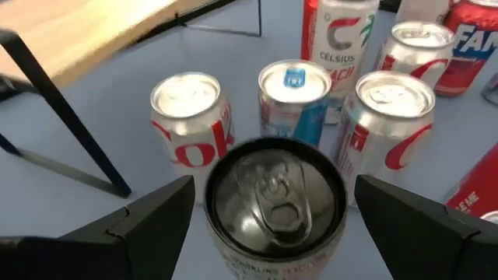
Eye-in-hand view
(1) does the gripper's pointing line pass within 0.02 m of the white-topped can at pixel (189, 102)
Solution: Nope.
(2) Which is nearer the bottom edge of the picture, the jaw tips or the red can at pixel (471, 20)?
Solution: The jaw tips.
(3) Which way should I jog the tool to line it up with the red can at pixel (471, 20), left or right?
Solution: Right.
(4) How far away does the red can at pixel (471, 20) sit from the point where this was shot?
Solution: 0.286 m.
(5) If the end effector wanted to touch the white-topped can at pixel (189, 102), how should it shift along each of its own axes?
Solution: 0.053 m to the left, 0.022 m up, 0.078 m forward.
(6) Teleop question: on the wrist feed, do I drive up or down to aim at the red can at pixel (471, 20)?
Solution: Up.
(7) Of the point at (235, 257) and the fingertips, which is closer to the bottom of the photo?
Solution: The point at (235, 257).
